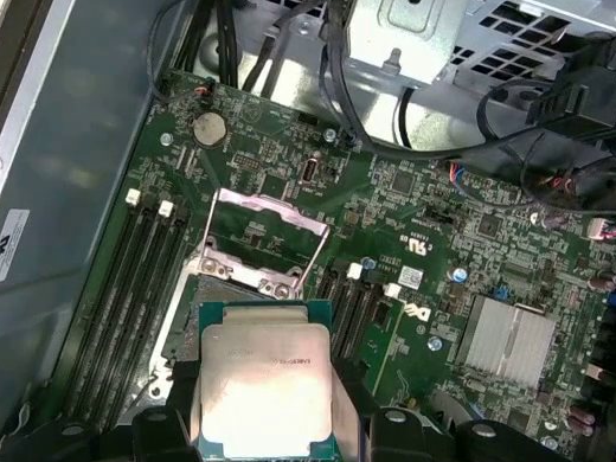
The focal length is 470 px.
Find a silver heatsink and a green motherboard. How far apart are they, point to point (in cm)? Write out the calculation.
Silver heatsink: at (506, 342), depth: about 27.3 cm
Green motherboard: at (419, 241), depth: about 28.6 cm
Offset in the image plane: about 7.5 cm
Depth offset = 28.6 - 27.3 = 1.3 cm
Distance = sqrt(offset in the image plane^2 + depth offset^2) = sqrt(7.5^2 + 1.3^2) = 7.6 cm
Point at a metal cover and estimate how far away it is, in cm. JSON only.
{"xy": [267, 372], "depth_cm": 15.5}
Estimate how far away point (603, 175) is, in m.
0.277
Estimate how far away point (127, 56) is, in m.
0.224
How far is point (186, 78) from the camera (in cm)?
29.5
